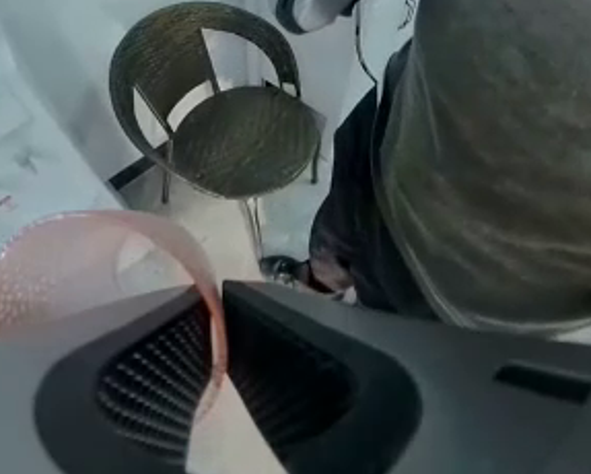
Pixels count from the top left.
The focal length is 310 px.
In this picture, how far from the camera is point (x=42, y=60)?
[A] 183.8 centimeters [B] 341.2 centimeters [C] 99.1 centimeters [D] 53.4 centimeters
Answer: [D]
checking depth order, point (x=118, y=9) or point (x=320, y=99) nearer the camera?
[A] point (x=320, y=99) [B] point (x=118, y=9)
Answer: [B]
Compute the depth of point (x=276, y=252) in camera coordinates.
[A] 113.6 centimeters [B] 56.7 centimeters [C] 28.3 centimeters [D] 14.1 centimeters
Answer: [A]
